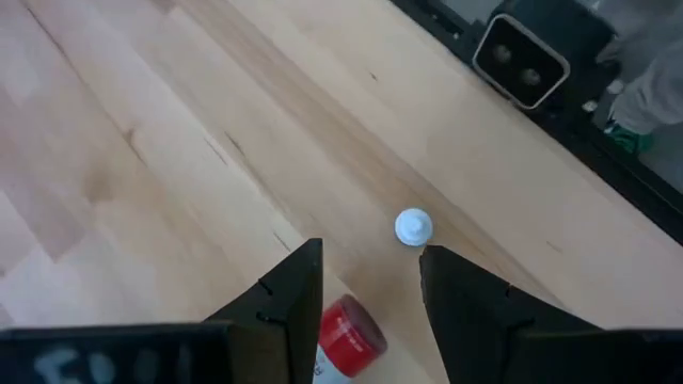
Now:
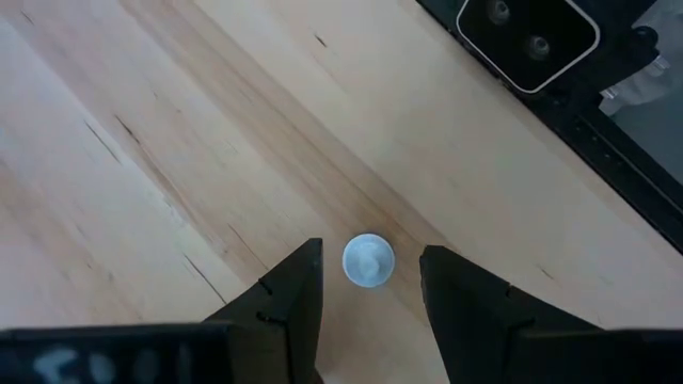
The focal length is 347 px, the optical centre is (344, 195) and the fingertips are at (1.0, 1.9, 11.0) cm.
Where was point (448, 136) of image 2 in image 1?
[471, 143]
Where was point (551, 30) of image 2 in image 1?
[538, 65]
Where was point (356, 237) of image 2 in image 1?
[404, 211]
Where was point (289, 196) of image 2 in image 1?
[351, 189]
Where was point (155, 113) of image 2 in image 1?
[253, 131]
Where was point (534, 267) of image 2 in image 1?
[545, 243]
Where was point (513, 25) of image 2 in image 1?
[513, 61]
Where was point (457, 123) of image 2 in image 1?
[477, 133]
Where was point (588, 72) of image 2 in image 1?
[571, 93]
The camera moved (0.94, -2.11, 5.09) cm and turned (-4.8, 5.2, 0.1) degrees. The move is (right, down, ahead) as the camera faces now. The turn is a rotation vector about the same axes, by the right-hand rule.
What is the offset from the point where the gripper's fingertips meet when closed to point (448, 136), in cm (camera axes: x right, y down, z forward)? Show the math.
Match in image 1: (471, 143)
Lens distortion: small
With the camera's turn undone = (471, 143) rotated by (4.8, -5.2, -0.1) degrees = (438, 115)
Shift in y = 115 - 136 = -21 px
Pixels from centre = 115 - 195 = -80 px
Depth = (focal length * move down - pixels from centre * move ahead) / shift = (347 * (-2.11) - (-80) * 5.09) / (-21) = (-732.17 - (-407.2)) / (-21) = -324.97 / (-21) = 15.5 cm
Right of the camera = (x - centre x) * depth / focal length = (448 - 344) * 15.5 / 347 = 4.6 cm
Down from the camera = (y - centre y) * depth / focal length = (136 - 195) * 15.5 / 347 = -2.6 cm
Offset = (right, down, depth) - fingertips = (4.6, -2.6, 15.5) - (1.0, 1.9, 11.0) = (3.6, -4.5, 4.5) cm
Between the fingers? no
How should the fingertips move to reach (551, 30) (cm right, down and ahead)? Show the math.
Match in image 1: (538, 65)
Lens distortion: small
With the camera's turn undone = (538, 65) rotated by (4.8, -5.2, -0.1) degrees = (504, 37)
Shift in x = 504 - 551 = -47 px
Pixels from centre = 504 - 344 = 160 px
Depth = (focal length * move right - pixels from centre * move ahead) / shift = (347 * 0.94 - 160 * 5.09) / (-47) = (326.18 - 814.4) / (-47) = -488.22 / (-47) = 10.4 cm
Right of the camera = (x - centre x) * depth / focal length = (551 - 344) * 10.4 / 347 = 6.2 cm
Down from the camera = (y - centre y) * depth / focal length = (30 - 195) * 10.4 / 347 = -4.9 cm
Offset = (right, down, depth) - fingertips = (6.2, -4.9, 10.4) - (1.0, 1.9, 11.0) = (5.2, -6.8, -0.6) cm
Between the fingers? no
